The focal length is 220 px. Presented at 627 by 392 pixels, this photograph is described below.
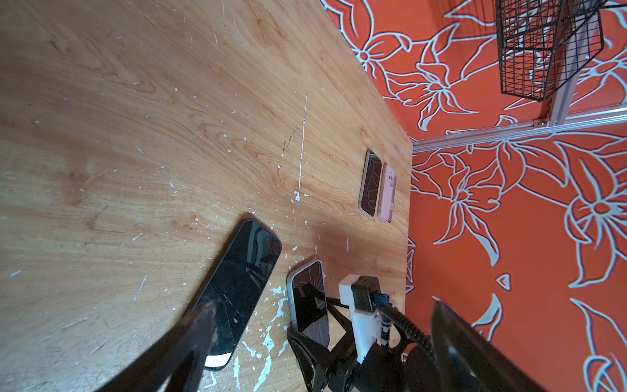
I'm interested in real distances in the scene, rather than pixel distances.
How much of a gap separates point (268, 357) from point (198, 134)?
0.946ft

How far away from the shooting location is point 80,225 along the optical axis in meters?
0.17

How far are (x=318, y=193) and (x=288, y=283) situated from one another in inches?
5.94

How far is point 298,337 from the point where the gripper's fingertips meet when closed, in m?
0.26

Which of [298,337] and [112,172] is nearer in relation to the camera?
[112,172]

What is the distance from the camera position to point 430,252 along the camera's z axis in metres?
0.77

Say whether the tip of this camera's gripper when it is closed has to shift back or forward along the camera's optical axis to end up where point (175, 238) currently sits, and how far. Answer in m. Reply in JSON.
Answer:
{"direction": "forward", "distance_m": 0.131}

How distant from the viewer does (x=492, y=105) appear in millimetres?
648

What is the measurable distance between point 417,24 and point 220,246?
0.56 metres

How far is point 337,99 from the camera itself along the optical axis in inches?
18.27

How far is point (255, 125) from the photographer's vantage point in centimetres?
30.4

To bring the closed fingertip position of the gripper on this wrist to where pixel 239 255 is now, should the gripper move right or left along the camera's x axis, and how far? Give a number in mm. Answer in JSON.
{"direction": "left", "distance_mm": 94}

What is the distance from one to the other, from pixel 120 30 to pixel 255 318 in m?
0.32

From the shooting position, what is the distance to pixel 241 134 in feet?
0.94

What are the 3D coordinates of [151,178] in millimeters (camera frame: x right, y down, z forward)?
(-161, -9, 211)

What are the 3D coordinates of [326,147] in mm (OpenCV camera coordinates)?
(15, -75, 427)

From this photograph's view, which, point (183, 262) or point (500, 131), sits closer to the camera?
point (183, 262)

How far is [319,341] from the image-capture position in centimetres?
37.1

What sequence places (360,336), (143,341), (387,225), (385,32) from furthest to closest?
(387,225)
(385,32)
(360,336)
(143,341)

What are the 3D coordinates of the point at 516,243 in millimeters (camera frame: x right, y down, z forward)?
(575, 151, 640)

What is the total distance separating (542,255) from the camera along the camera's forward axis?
59.9 centimetres

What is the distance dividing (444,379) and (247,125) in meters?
0.29

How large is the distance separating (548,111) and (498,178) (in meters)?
0.21

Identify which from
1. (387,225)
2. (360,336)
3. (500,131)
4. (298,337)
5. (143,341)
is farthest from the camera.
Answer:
(500,131)

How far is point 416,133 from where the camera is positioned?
2.758 feet

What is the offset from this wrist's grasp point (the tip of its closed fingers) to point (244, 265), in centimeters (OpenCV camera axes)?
(-9.0, 3.7, 17.5)

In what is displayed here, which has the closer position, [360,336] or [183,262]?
[183,262]
